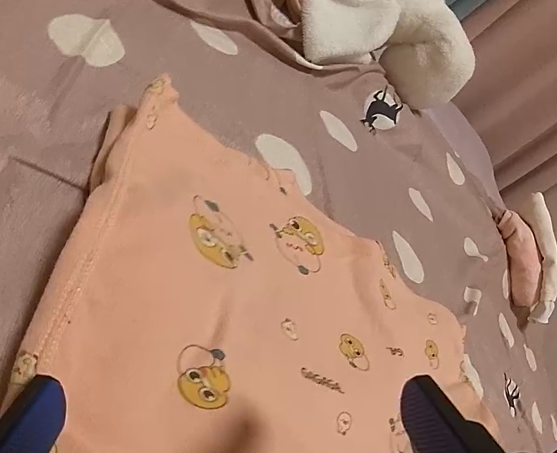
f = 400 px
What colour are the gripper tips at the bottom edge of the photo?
The gripper tips are dark navy blue.
Depth to pixel (318,368), please. Use centimetres.
About 19.4 cm from the camera.
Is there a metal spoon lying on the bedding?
No, there is no spoon on the bedding.
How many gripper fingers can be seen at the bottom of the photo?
Two gripper fingers can be seen.
